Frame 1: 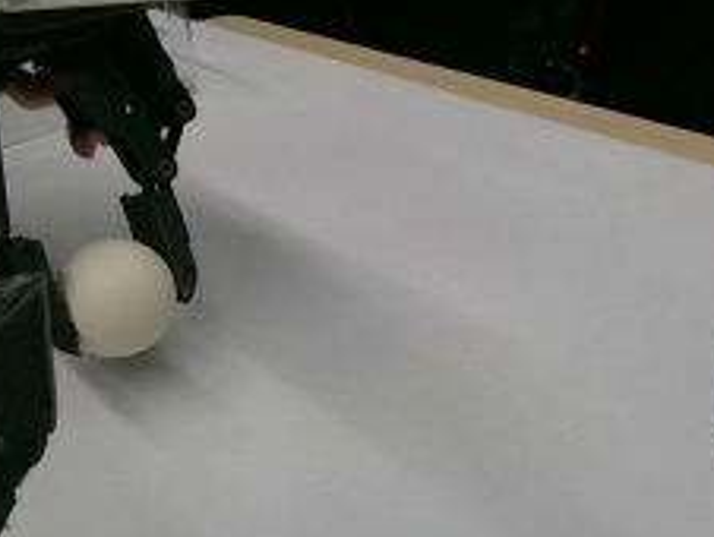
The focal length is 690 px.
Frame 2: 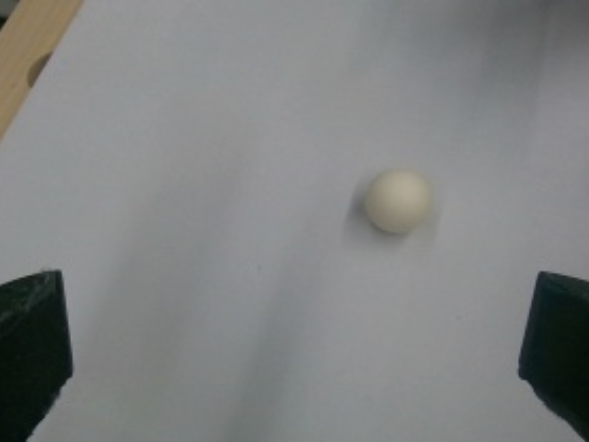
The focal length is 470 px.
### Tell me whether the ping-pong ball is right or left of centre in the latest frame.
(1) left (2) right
(2)

